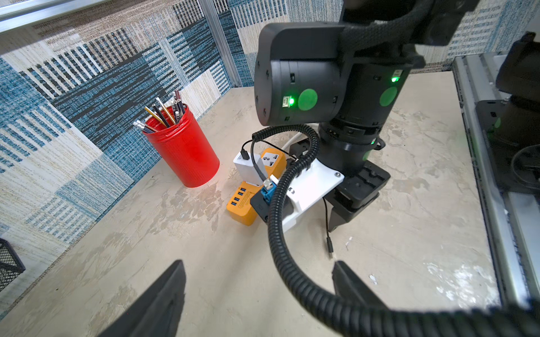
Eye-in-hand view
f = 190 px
Prompt: How deep is the white charger block seen at (x=244, y=164) relative to the fingertips, in the gripper's pointing direction?
Options: 231 millimetres | 369 millimetres
Response: 231 millimetres

Prompt: Which direction, left or right, aligns the end effector with the white charger block seen at (x=244, y=164)?
Options: right | left
Response: left

